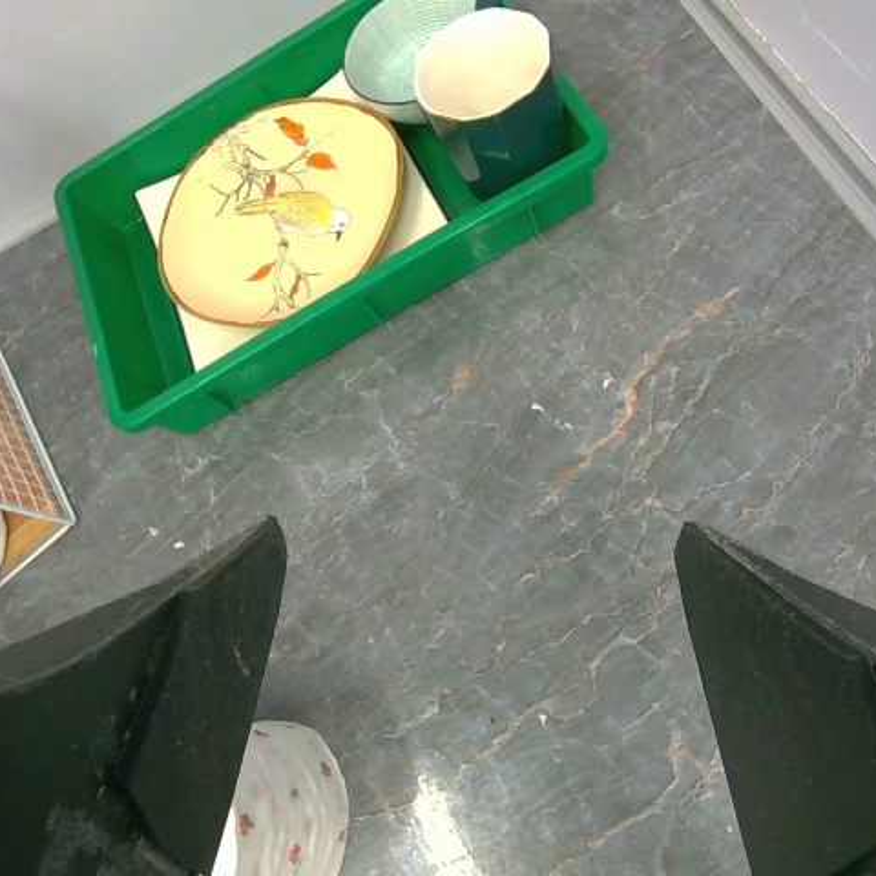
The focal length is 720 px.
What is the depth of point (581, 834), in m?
0.375
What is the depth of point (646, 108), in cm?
51.2
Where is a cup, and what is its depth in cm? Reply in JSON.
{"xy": [484, 81], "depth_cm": 41.2}
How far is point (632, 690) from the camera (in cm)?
39.1
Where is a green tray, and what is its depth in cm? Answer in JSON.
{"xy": [460, 247], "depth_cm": 46.6}
